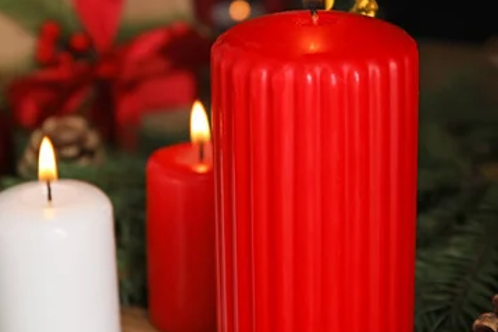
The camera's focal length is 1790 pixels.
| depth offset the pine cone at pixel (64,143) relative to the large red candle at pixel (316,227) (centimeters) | 19 |
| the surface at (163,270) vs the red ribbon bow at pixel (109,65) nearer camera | surface at (163,270) |
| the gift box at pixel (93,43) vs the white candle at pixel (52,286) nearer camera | white candle |
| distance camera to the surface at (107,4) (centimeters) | 91 |
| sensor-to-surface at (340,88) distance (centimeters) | 63 |
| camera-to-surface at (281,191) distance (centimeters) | 64 |
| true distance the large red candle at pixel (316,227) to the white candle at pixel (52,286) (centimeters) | 11 |
